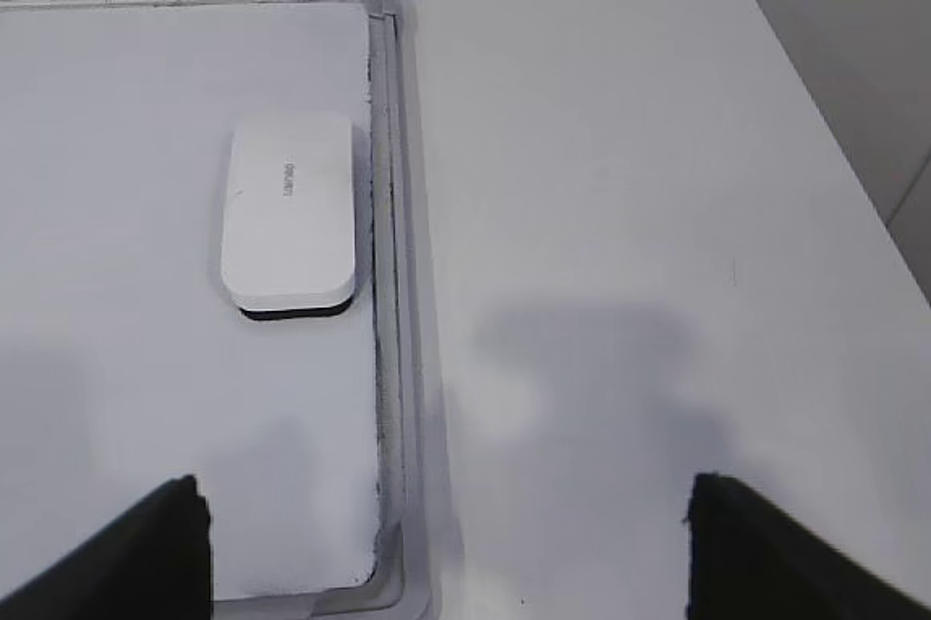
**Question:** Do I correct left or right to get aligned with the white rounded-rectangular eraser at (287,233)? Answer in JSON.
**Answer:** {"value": "left"}

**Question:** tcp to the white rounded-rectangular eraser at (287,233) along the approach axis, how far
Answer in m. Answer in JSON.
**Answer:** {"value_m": 0.268}

